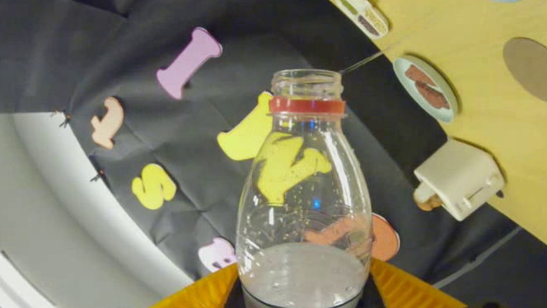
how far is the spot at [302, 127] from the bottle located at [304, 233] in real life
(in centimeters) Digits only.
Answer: 4.2
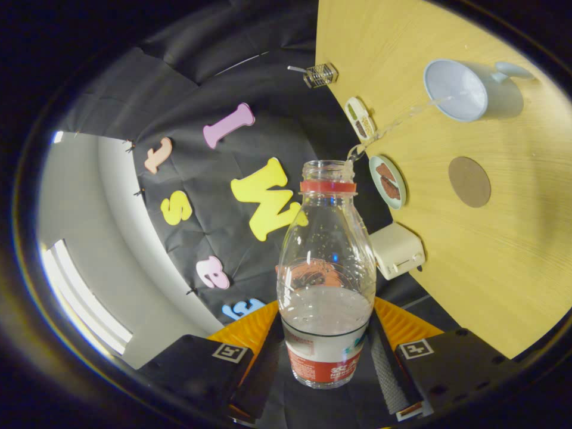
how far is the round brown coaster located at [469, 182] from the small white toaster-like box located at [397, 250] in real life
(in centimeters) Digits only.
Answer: 35.4
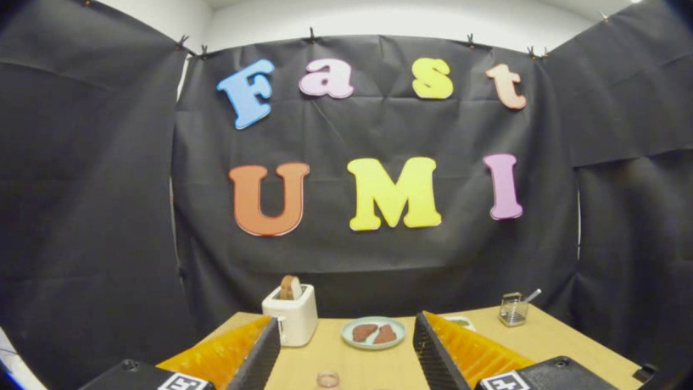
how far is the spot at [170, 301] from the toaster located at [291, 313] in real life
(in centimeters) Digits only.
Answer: 60.3
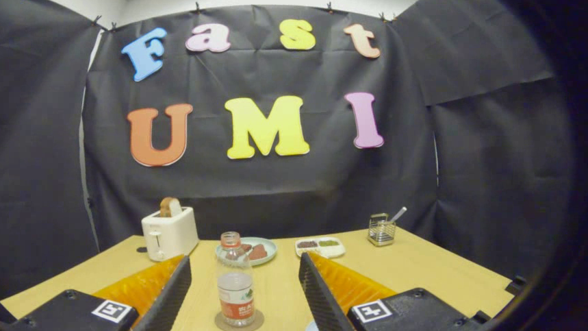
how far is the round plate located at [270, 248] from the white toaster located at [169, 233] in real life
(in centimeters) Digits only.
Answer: 32.7
